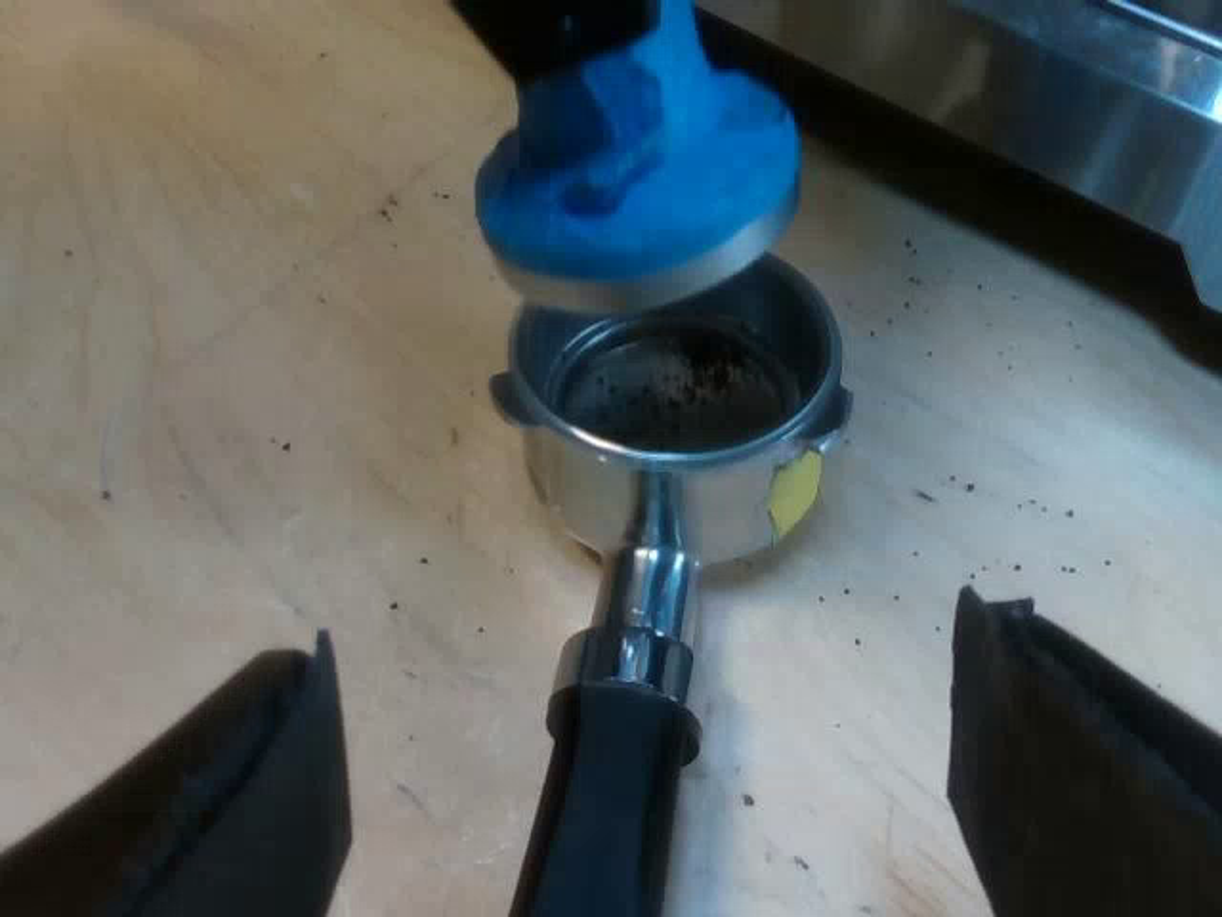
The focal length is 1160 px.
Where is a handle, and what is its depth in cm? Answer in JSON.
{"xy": [600, 839], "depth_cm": 17.3}
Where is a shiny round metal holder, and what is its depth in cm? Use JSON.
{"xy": [680, 421], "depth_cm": 22.5}
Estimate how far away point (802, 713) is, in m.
0.21
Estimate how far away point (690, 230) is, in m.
0.17
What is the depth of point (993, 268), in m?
0.27
